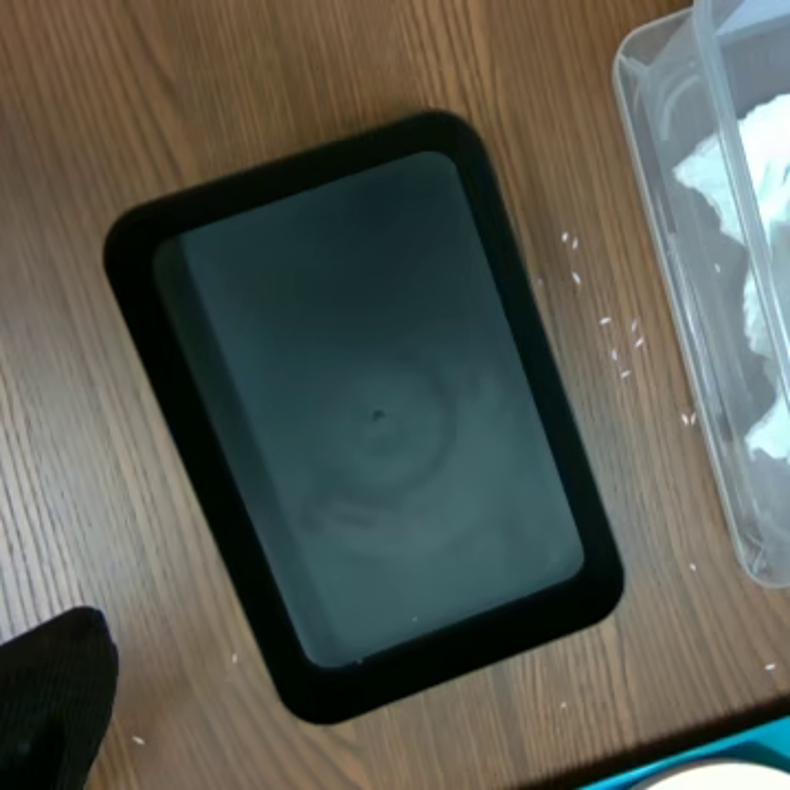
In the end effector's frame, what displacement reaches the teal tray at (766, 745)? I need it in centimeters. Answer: right 18.7, down 30.5, forward 22.2
